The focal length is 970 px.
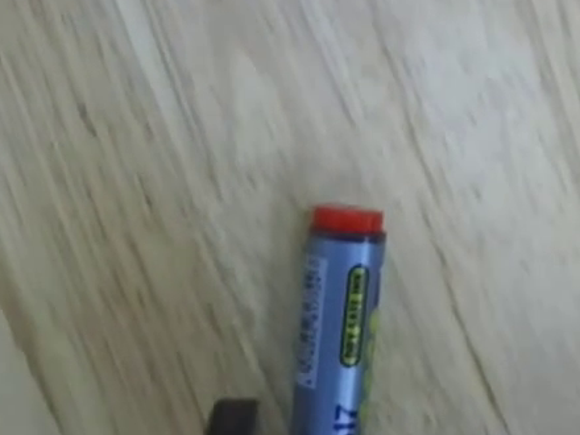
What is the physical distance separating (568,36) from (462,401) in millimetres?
95

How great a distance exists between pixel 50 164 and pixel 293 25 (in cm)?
6.7

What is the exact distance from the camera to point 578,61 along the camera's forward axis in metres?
0.241

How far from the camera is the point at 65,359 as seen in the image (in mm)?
245

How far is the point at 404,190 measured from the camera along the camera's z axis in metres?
0.242

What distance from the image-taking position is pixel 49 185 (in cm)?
24.1

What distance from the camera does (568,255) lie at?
0.803 ft

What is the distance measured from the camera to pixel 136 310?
244 mm

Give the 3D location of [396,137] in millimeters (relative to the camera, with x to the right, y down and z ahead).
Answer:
(26, -19, 241)

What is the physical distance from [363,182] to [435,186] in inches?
0.72

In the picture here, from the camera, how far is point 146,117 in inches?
9.45

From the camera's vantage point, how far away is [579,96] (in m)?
0.241

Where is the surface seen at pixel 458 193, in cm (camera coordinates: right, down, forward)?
(4.2, -0.6, 24.3)

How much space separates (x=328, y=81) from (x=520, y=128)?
49mm

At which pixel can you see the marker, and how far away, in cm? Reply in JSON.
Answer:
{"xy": [332, 401], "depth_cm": 22.8}
